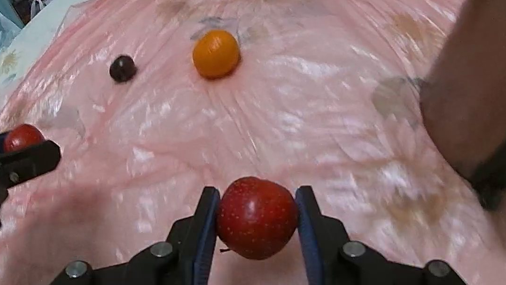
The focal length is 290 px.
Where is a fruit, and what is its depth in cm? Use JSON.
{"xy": [258, 214], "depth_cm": 9.5}
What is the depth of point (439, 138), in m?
0.201
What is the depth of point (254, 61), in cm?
26.1
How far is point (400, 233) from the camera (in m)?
0.156
